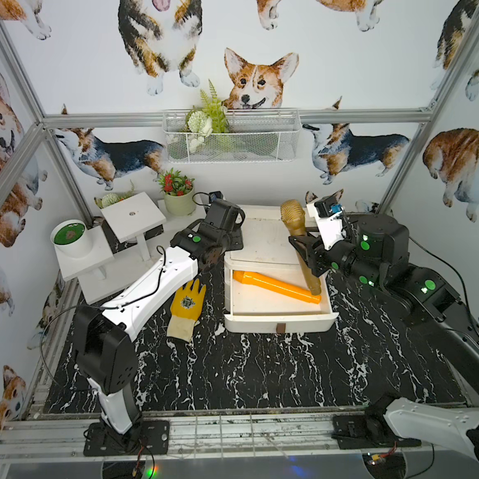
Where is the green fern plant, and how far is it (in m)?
(211, 116), 0.828 m
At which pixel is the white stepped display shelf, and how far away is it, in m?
(133, 216), 0.930 m
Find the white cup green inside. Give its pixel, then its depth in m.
(72, 237), 0.871 m
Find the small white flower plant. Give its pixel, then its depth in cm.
(108, 199), 107.3 cm
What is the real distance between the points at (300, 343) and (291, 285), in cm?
20.6
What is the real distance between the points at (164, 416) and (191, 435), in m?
0.088
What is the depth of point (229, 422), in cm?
78.5
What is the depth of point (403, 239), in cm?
44.2
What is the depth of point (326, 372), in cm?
85.8
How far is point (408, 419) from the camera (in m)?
0.596
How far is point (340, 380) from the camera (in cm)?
84.3
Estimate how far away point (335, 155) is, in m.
1.080
